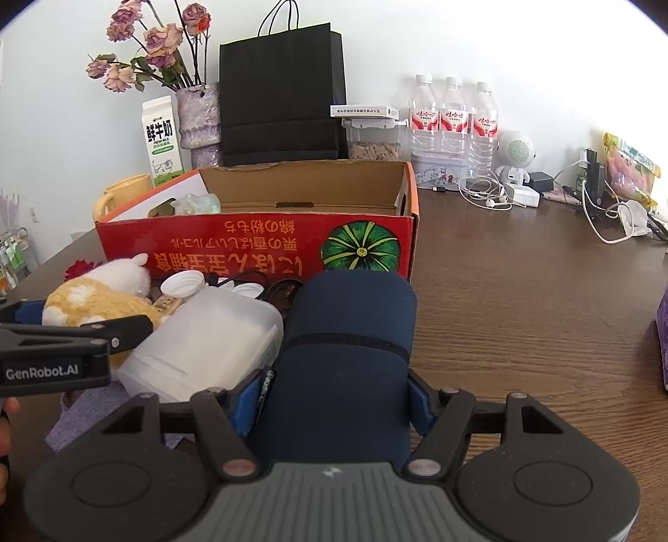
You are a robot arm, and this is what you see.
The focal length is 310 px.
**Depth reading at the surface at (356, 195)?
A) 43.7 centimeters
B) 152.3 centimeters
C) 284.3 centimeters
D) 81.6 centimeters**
A) 43.7 centimeters

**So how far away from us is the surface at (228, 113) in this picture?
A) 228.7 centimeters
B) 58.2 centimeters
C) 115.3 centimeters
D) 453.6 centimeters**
B) 58.2 centimeters

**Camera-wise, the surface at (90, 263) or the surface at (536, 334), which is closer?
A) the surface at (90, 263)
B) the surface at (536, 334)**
B) the surface at (536, 334)

